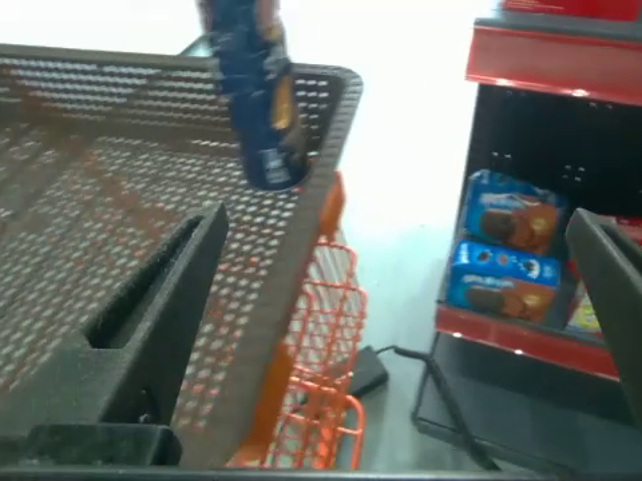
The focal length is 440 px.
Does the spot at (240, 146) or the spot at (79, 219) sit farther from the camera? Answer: spot at (79, 219)
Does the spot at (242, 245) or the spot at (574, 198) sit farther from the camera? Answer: spot at (574, 198)
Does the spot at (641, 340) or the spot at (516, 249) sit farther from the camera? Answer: spot at (516, 249)
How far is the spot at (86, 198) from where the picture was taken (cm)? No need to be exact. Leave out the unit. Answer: 43
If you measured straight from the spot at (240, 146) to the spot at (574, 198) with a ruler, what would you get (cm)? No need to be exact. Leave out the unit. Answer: 57
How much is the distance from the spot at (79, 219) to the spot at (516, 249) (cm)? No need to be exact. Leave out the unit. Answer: 59
